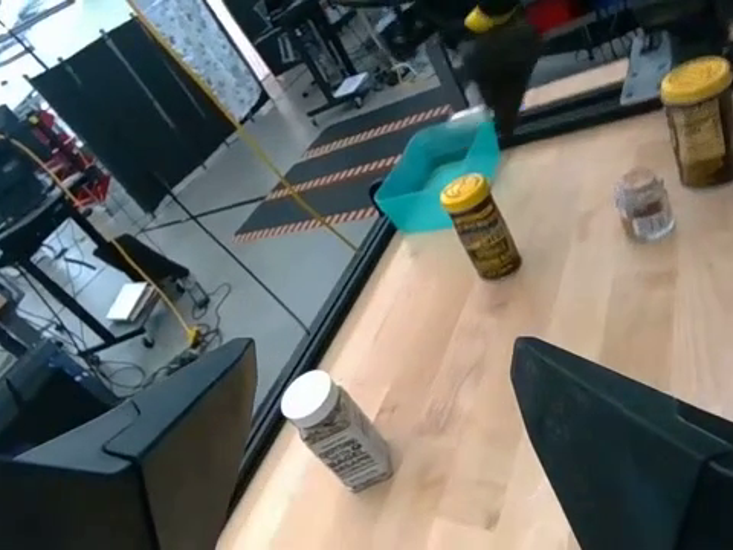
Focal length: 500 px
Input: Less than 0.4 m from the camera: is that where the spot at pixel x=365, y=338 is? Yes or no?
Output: No
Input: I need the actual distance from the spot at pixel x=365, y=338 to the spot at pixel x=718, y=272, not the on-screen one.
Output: 0.33 m
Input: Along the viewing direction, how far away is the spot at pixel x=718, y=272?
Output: 0.41 m
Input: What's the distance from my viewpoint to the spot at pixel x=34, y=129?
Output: 2.58 m
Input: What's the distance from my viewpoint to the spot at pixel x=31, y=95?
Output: 4.29 m
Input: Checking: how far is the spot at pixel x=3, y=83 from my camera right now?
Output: 4.10 m
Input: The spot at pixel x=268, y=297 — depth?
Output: 2.61 m
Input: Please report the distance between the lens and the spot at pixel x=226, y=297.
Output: 2.87 m
